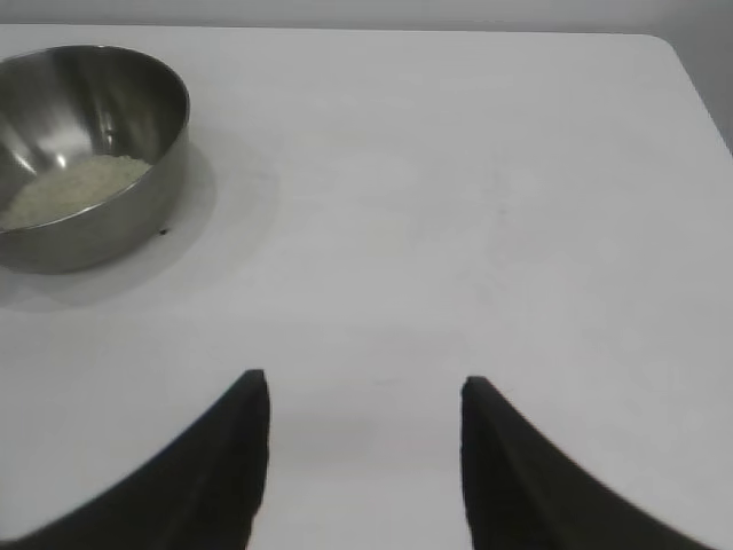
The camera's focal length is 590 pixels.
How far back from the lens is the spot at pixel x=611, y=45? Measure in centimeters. 61.6
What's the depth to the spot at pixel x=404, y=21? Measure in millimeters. 670
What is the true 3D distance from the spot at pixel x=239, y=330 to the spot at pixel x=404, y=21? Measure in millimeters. 439
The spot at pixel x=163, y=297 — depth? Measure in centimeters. 41.8
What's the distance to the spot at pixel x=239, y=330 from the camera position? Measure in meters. 0.398
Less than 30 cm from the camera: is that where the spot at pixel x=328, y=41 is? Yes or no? no
